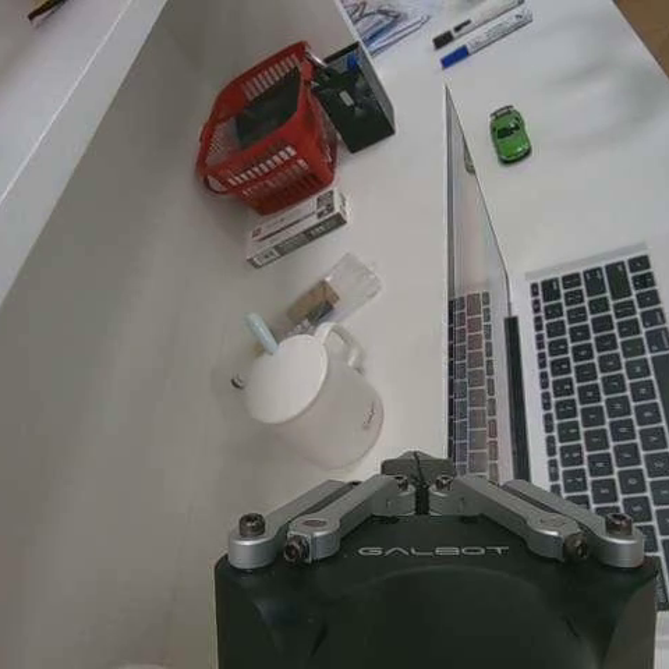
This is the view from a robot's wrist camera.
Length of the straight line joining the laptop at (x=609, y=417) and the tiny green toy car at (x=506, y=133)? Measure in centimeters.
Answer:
37.9 cm.
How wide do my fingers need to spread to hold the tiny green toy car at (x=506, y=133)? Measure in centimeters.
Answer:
3.8 cm.
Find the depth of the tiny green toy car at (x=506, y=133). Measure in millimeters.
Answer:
628 mm.
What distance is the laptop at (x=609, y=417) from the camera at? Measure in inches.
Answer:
15.4 in.
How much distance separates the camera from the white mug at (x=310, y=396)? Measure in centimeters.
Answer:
42.5 cm.
